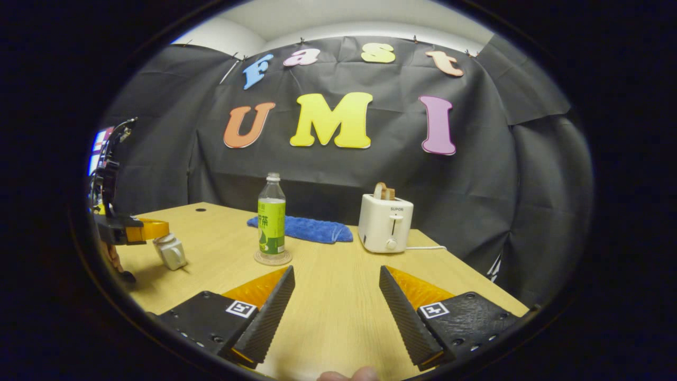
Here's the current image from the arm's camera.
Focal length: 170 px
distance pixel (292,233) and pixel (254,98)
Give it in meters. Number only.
0.85
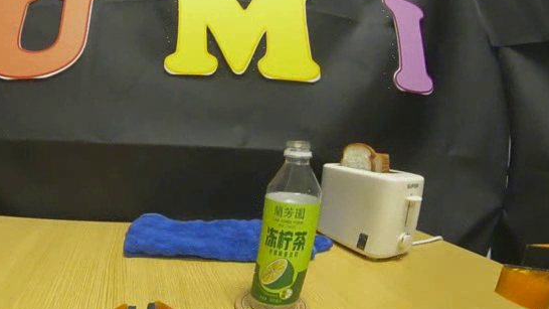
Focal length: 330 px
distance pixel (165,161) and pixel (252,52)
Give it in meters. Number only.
0.32
